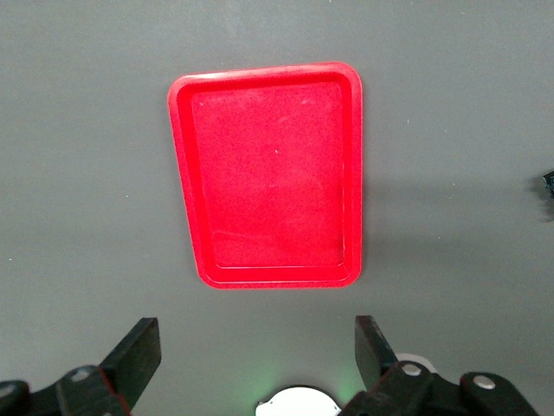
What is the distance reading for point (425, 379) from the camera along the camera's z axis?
3.96 inches

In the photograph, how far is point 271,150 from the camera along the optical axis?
0.502 metres

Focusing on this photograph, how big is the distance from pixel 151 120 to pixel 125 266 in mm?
266

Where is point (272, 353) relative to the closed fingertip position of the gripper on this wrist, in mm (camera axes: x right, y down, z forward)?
(-4, 205, 469)

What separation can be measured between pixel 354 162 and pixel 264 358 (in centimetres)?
40.9

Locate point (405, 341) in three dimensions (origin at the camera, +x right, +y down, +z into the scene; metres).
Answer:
(0.225, 0.231, 0.596)

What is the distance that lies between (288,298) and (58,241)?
0.422 meters

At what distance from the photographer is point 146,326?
0.140m

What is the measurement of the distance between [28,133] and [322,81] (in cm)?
46.7

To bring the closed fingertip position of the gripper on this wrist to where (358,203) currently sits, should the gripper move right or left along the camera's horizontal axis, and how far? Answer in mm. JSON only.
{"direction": "right", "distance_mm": 128}

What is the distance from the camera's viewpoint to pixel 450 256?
533mm

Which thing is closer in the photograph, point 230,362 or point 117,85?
point 117,85

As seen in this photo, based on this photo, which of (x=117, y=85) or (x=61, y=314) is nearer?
(x=117, y=85)

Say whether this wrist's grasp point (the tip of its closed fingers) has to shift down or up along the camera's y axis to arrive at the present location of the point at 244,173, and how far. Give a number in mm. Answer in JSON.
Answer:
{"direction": "up", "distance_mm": 121}

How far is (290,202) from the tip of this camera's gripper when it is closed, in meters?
0.372

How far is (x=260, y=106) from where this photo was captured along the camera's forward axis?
48.1 cm

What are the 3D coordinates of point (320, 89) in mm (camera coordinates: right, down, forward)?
(57, -169, 465)

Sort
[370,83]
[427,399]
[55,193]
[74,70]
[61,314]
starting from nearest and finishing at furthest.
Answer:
[427,399] → [370,83] → [74,70] → [55,193] → [61,314]

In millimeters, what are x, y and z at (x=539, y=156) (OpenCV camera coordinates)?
(366, -78, 468)

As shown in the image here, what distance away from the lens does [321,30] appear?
0.441 m

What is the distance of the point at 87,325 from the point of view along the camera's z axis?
653 millimetres

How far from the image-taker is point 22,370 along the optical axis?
71.3 cm

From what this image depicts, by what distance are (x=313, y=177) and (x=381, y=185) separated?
0.335 feet

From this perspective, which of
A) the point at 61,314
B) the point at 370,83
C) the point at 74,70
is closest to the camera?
the point at 370,83

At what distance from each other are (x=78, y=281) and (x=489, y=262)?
0.715 metres

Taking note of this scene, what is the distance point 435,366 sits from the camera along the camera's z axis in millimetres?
608

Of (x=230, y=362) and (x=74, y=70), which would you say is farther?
(x=230, y=362)
